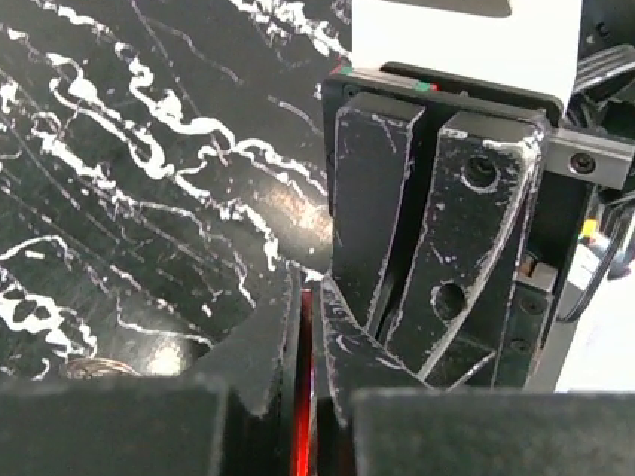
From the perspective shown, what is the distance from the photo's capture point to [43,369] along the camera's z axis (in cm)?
35.0

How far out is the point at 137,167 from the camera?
40.2 centimetres

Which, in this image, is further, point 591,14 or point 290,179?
point 290,179

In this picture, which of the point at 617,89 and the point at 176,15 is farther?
the point at 176,15

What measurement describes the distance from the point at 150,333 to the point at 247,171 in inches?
5.25

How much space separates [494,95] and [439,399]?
0.394 feet

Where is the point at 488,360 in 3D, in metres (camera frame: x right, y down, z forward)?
(0.049, 0.035, 0.168)

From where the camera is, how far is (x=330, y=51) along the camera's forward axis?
479 mm

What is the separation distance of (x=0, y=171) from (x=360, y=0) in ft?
1.026

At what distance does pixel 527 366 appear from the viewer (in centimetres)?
17.7

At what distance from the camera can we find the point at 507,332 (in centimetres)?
17.1

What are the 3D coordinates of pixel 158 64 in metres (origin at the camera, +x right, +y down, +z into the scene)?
(-0.119, -0.130, 0.428)

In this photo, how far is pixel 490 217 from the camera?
133 mm

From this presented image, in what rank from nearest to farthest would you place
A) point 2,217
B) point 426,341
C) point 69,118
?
point 426,341
point 2,217
point 69,118

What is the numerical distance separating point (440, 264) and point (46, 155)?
1.078ft

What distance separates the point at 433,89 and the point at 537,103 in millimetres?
26

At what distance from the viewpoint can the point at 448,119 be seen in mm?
134

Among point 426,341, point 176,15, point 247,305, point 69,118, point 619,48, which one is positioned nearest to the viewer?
point 247,305

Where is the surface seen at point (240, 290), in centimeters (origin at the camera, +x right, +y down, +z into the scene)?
(-5.3, 3.6, 39.9)

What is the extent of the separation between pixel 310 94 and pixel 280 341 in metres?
0.384

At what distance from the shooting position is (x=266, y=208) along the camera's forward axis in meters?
0.422

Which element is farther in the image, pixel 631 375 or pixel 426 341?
pixel 631 375

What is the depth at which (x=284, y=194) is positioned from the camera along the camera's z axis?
1.409 feet
